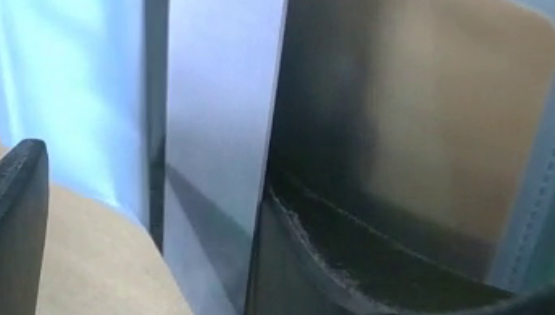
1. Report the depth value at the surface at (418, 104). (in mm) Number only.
126
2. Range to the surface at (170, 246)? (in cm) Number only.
15.1
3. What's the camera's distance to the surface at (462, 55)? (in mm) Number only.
118
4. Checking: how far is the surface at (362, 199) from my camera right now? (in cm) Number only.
14.4
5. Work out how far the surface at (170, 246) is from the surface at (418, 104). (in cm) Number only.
6.0
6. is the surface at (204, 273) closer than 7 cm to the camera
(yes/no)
no
